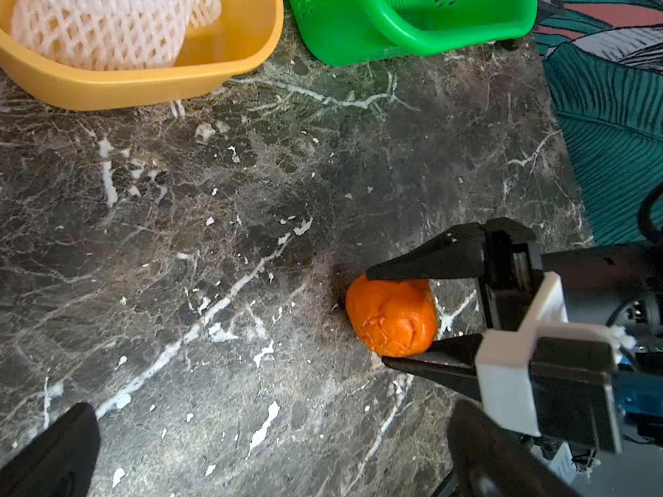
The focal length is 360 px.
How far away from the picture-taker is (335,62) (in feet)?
0.981

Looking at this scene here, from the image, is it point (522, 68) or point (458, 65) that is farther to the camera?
point (522, 68)

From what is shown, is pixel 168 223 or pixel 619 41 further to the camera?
pixel 619 41

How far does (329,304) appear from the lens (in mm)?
296

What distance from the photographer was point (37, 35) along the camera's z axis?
0.452ft

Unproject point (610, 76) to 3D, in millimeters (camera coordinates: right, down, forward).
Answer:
(435, -260, 639)

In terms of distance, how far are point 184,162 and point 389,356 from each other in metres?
0.182

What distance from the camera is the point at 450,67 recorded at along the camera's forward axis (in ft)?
1.477

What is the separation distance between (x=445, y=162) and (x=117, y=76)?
0.355 metres

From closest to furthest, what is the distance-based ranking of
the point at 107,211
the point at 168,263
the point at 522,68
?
the point at 107,211 → the point at 168,263 → the point at 522,68

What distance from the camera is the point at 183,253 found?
0.724ft

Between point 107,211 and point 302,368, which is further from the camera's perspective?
point 302,368

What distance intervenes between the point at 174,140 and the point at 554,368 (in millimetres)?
227

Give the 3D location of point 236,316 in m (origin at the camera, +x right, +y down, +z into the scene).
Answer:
(-0.066, 0.043, 0.242)

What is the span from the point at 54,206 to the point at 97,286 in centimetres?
4.7

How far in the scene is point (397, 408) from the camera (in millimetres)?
335

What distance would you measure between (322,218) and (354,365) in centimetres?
11.5

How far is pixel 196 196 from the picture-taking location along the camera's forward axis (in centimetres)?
22.8

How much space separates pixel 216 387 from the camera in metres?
0.229

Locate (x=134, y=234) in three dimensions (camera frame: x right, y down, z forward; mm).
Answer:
(-119, -8, 201)

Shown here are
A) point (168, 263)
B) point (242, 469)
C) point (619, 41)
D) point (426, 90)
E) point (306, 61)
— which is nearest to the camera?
point (168, 263)

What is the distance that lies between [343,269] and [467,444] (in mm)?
214

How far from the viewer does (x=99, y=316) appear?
0.187 meters
